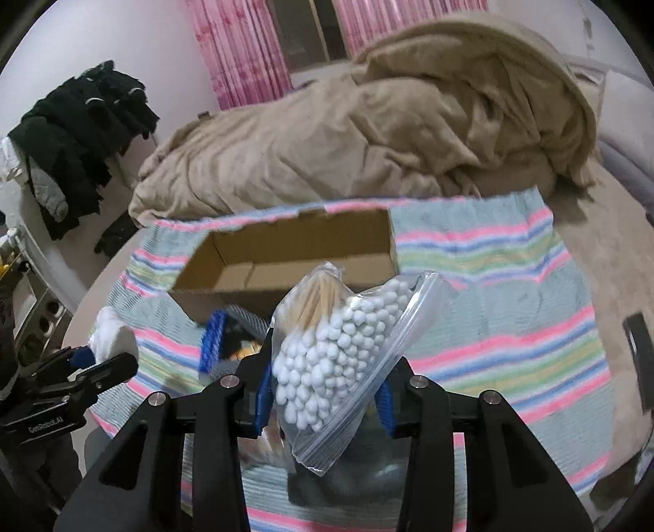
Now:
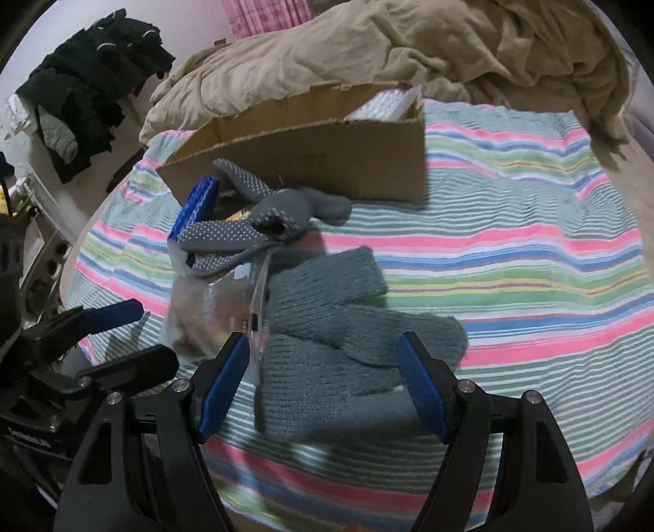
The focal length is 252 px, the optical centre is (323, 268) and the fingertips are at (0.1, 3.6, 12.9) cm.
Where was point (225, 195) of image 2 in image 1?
[235, 328]
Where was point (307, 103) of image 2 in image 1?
[295, 227]
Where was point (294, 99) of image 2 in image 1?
[284, 222]
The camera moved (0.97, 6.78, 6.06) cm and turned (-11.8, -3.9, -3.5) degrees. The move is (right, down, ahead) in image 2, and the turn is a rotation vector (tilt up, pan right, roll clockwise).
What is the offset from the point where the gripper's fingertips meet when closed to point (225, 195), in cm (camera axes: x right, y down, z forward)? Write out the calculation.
Same point in image 1: (235, 328)
Lens distortion: too large to triangulate
Depth ~ 20.1 cm
Right of the camera ~ -8.5 cm
Down from the camera ~ -6.3 cm
From the fingertips = (right, down, depth) - fingertips = (-8.5, -6.3, 20.1) - (0.1, 3.6, 12.9) = (-8.6, -9.9, 7.2) cm
Would the fingertips close on that exact spot? no
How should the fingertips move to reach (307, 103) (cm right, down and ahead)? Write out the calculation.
Same point in image 1: (295, 227)
Lens distortion: too large to triangulate
Depth ~ 23.9 cm
Right of the camera ~ -1.8 cm
Down from the camera ~ -18.4 cm
From the fingertips = (right, down, depth) - fingertips = (-1.8, -18.4, 23.9) - (0.1, 3.6, 12.9) = (-1.9, -22.0, 11.0) cm
Would the fingertips close on that exact spot? no
